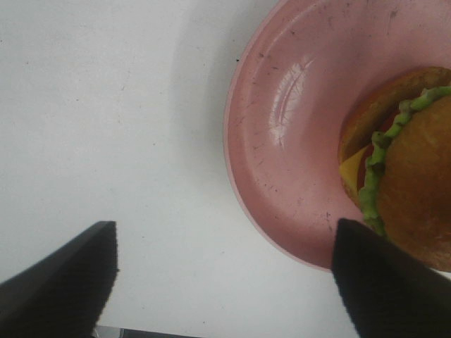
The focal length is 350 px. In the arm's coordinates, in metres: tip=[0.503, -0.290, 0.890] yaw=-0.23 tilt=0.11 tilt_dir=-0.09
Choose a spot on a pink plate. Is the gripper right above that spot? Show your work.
Pink plate: at (282, 141)
Where the gripper would land: (201, 133)
Offset right in the image ≈ 0.058 m
Offset up in the image ≈ -0.005 m
Image right, in the arm's axes = (cos(yaw), sin(yaw)) = (cos(-0.23), sin(-0.23)) = (0.974, -0.228)
Image up, in the arm's axes = (-sin(yaw), cos(yaw)) = (0.228, 0.974)
Move = offset right × image right + offset up × image up = 0.058 × (0.974, -0.228) + (-0.005) × (0.228, 0.974) = (0.055, -0.018) m
Goal = tip + move = (0.503, -0.290) + (0.055, -0.018) = (0.558, -0.308) m
Length of the move = √(0.055² + (-0.018)²) = 0.058 m
Lined up (within 0.02 m)? 0.058 ≥ 0.02, so no
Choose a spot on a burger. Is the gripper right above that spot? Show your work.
Burger: at (416, 162)
Where the gripper would land: (201, 133)
Offset right in the image ≈ 0.103 m
Offset up in the image ≈ 0.008 m, after correcting for the viewing angle (in raw pixels, the point is below the landing spot)
Image right, in the arm's axes = (cos(yaw), sin(yaw)) = (cos(-0.23), sin(-0.23)) = (0.974, -0.228)
Image up, in the arm's axes = (-sin(yaw), cos(yaw)) = (0.228, 0.974)
Move = offset right × image right + offset up × image up = 0.103 × (0.974, -0.228) + 0.008 × (0.228, 0.974) = (0.102, -0.016) m
Goal = tip + move = (0.503, -0.290) + (0.102, -0.016) = (0.605, -0.306) m
Length of the move = √(0.102² + (-0.016)²) = 0.103 m
Lined up (within 0.02 m)? 0.103 ≥ 0.02, so no
